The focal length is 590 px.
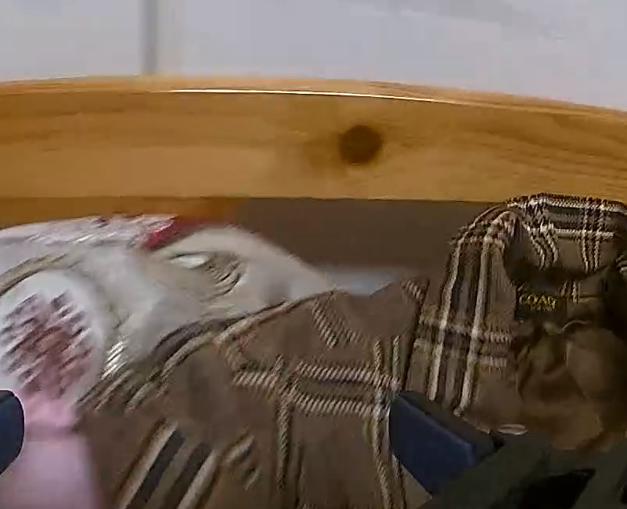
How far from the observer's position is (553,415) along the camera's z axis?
10.92 inches

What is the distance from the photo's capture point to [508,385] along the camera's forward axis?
26.7cm

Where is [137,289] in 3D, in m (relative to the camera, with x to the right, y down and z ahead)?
(-0.073, 0.015, 0.237)

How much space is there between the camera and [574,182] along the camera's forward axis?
0.307m

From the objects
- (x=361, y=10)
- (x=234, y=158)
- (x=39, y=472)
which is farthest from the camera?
(x=361, y=10)

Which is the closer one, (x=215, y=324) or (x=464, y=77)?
(x=215, y=324)

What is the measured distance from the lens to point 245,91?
261mm

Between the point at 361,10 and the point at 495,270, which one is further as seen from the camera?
the point at 361,10

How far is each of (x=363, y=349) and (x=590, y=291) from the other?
162mm

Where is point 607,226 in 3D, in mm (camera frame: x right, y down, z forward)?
(173, -16, 314)

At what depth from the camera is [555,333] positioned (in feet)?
1.021

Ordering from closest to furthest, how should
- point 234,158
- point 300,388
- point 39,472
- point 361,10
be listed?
point 39,472
point 300,388
point 234,158
point 361,10

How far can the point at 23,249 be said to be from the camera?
0.231 meters

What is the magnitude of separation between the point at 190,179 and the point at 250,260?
48 mm

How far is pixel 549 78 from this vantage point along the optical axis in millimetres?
355

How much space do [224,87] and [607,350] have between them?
256 mm

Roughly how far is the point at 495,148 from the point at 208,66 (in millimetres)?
162

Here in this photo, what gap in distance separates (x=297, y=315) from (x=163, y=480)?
107 millimetres

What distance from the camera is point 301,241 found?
1.005ft

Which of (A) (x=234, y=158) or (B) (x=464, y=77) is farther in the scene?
(B) (x=464, y=77)

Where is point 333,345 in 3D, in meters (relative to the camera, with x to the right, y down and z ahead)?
(0.009, 0.039, 0.252)

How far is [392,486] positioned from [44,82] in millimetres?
237

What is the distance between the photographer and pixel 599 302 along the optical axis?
0.328 m
